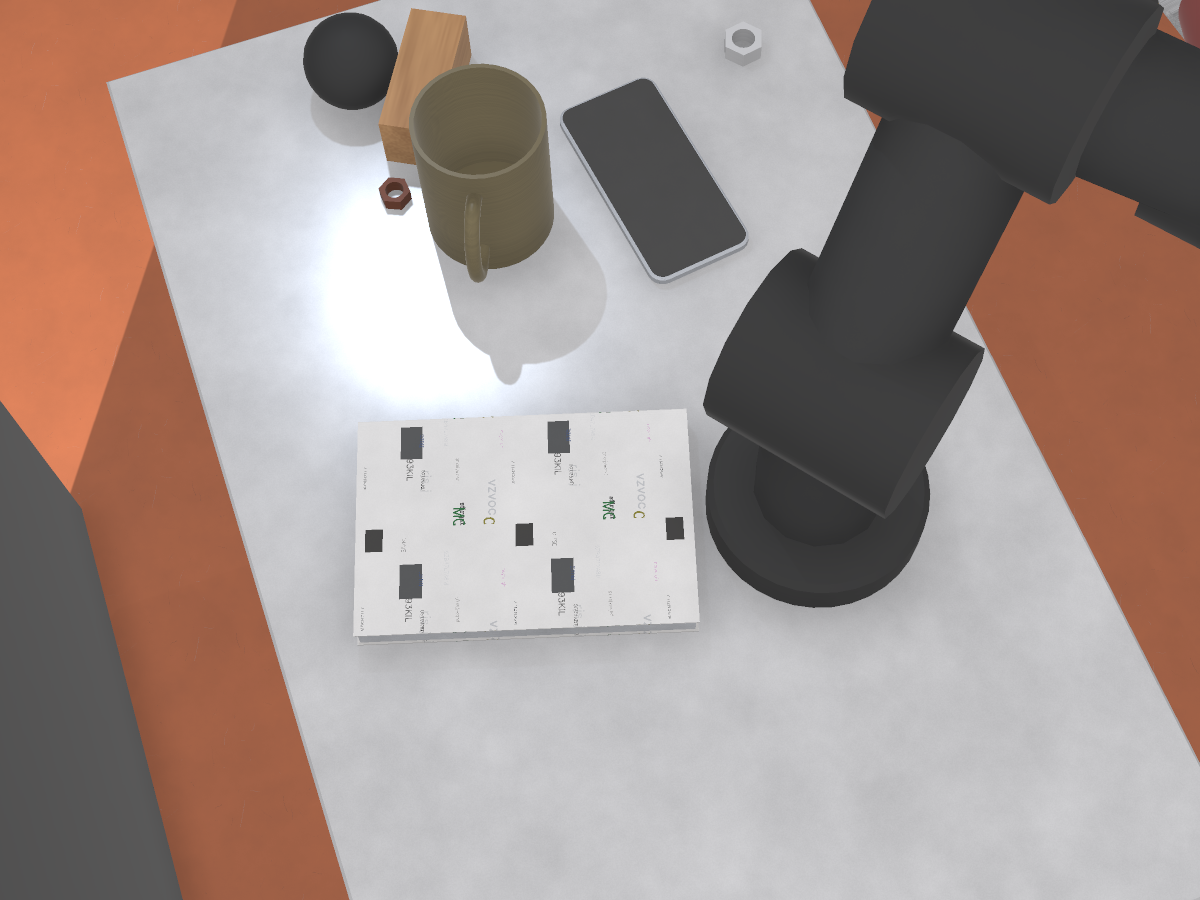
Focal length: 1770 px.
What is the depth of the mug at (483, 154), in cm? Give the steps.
True span ≈ 13.7 cm
Edges: (466, 65), (506, 266)
Span in the image = √((506 - 466)² + (266 - 65)²) = 205 px
Depth = focal length · true span / span in the image = 1770 · 13.7 / 205 = 118.3 cm
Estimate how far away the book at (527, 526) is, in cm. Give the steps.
True span ≈ 21.1 cm
Edges: (355, 533), (692, 520)
Span in the image = √((692 - 355)² + (533 - 520)²) = 337 px
Depth = focal length · true span / span in the image = 1770 · 21.1 / 337 = 110.8 cm
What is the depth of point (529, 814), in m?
1.054
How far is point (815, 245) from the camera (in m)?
1.211
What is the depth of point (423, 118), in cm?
115.0
